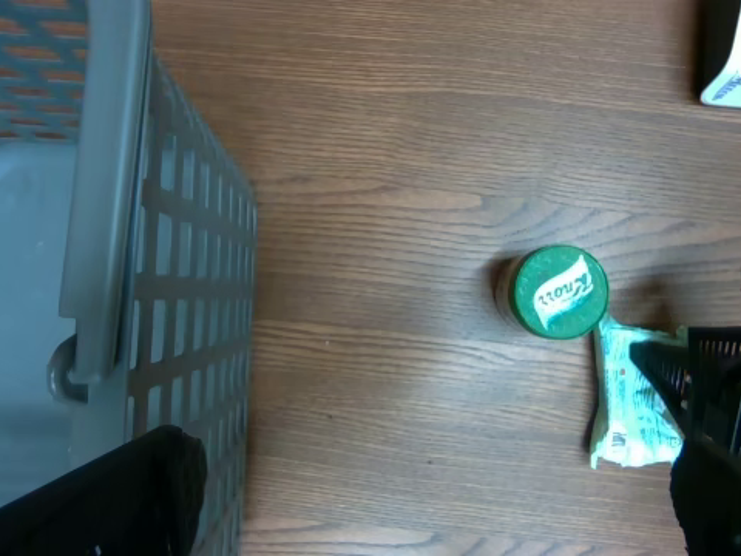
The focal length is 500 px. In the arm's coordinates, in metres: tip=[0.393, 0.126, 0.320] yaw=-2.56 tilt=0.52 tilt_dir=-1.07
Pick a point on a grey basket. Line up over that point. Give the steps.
Grey basket: at (96, 209)
Where the gripper would land: (413, 343)
Error right in the image ≈ -0.097 m
Error up in the image ≈ 0.057 m
Image right, in the arm's axes = (cos(yaw), sin(yaw)) = (cos(-2.56), sin(-2.56)) = (-0.836, -0.549)
Image up, in the arm's axes = (-sin(yaw), cos(yaw)) = (0.549, -0.836)
Move = error right × image right + error up × image up = -0.097 × (-0.836, -0.549) + 0.057 × (0.549, -0.836) = (0.112, 0.006) m
Goal = tip + move = (0.393, 0.126) + (0.112, 0.006) = (0.505, 0.132) m
Distance to move = √(0.112² + 0.006²) = 0.112 m
Lined up before moving (within 0.02 m)? 0.112 ≥ 0.02, so no
